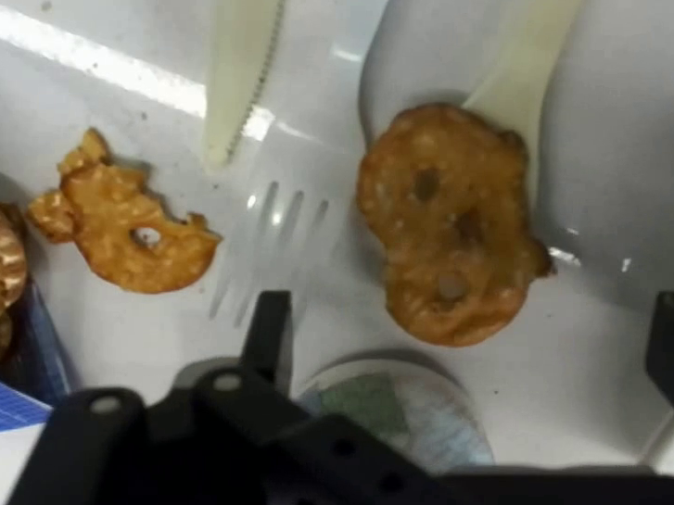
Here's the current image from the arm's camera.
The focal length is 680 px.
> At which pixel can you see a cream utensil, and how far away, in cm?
(544, 13), 15.1 centimetres
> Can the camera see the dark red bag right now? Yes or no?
No.
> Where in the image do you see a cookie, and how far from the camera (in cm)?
(451, 222), 16.6 centimetres
